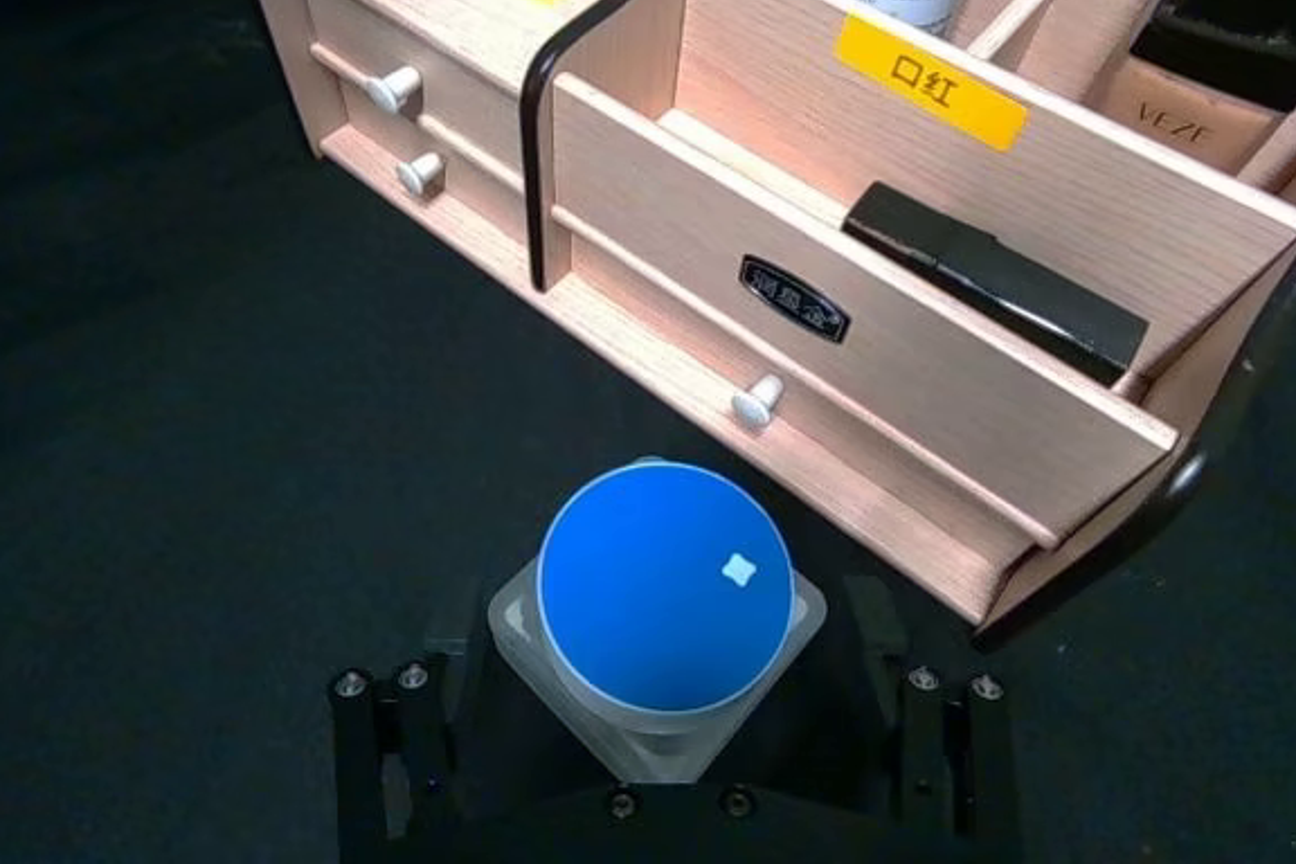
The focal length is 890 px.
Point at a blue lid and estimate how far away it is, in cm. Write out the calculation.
Location: (662, 581)
Edge pixels: (538, 587), (793, 587)
Apparent size = 793 − 538 = 255 px
Physical size ≈ 5.2 cm
Depth = focal length × physical size ÷ apparent size = 890 × 5.2 ÷ 255 = 18.1 cm
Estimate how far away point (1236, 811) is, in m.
0.214
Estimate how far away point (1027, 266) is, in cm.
22.3
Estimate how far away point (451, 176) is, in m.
0.296
